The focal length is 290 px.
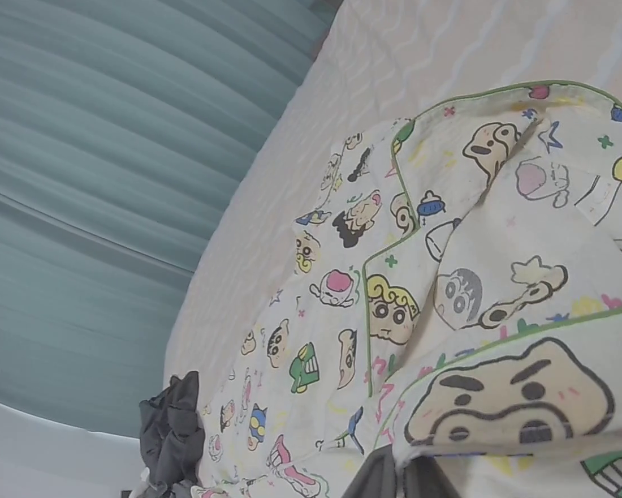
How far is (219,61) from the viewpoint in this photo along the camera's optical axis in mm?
1354

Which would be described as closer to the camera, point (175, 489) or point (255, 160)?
point (175, 489)

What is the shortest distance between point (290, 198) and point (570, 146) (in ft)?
1.46

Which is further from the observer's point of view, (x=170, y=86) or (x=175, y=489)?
(x=170, y=86)

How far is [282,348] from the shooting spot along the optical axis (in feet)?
1.04

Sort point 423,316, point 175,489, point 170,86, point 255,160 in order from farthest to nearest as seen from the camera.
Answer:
point 170,86
point 255,160
point 175,489
point 423,316

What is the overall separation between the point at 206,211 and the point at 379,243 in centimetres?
153.4

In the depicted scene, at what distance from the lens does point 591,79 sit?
12.6 cm

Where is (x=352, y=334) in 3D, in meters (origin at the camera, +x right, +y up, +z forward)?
(0.032, -0.069, 0.228)

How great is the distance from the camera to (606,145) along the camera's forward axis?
0.323 feet

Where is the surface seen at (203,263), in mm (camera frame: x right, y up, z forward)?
(-462, -55, 1269)

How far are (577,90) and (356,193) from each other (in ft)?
0.71

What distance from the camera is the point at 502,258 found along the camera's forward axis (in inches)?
5.32

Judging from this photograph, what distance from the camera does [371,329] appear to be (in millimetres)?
179

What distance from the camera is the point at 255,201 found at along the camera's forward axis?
0.81m

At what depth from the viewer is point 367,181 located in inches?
11.76

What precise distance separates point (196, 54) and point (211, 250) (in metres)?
0.95

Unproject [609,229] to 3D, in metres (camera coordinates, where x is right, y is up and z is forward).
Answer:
(0.135, 0.015, 0.091)

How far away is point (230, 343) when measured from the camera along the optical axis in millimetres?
513

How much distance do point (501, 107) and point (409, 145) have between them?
0.07 meters

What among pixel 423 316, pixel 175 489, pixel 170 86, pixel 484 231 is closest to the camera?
pixel 484 231

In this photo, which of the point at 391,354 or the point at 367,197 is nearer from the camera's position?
the point at 391,354

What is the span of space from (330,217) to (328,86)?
52.3 centimetres
